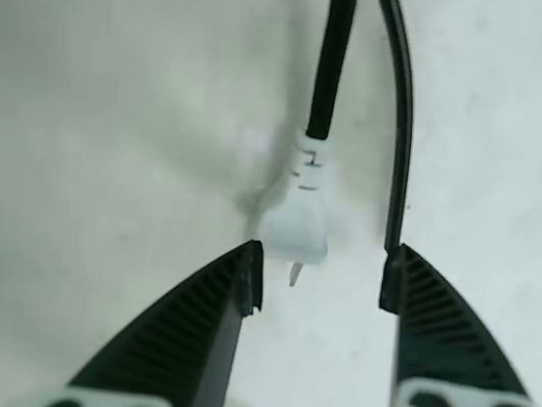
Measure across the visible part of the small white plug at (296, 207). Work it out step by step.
Actual size ≈ 1.9 cm
Edge pixels: (258, 207), (322, 207)
Apparent size = 322 − 258 = 64 px
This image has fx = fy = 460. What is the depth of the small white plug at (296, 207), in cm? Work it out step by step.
Distance from the camera = focal length × actual size / apparent size = 460 × 1.9 / 64 = 13.7 cm
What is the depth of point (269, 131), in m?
0.12
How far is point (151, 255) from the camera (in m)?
0.15
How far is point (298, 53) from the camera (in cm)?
11.0
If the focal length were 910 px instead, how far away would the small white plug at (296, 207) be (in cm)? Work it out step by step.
Distance from the camera = focal length × actual size / apparent size = 910 × 1.9 / 64 = 27.0 cm
